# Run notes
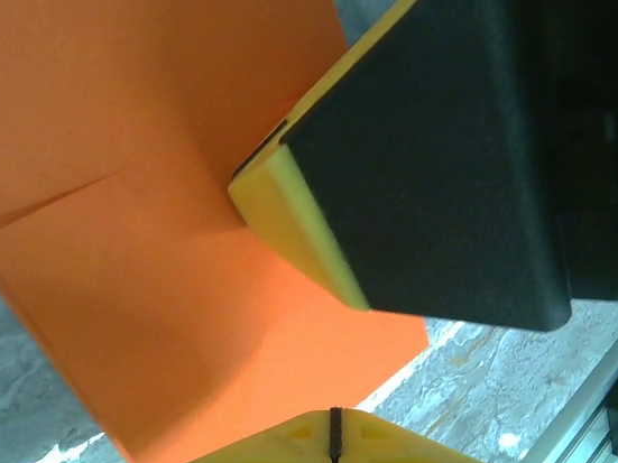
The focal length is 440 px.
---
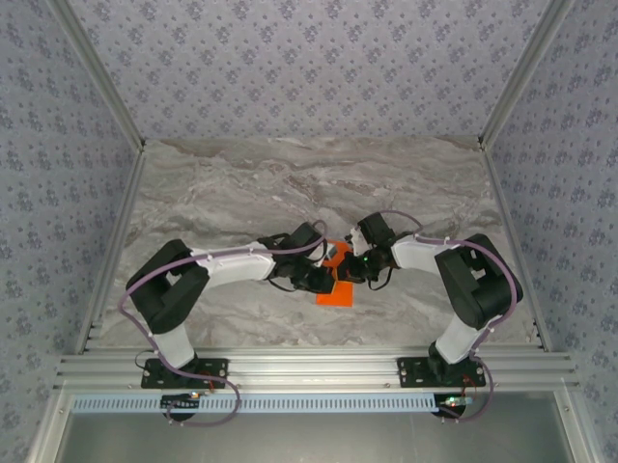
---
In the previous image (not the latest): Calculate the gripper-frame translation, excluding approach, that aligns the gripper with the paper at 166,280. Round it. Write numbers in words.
left four centimetres, up three centimetres
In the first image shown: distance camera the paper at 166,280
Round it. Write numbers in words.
ten centimetres
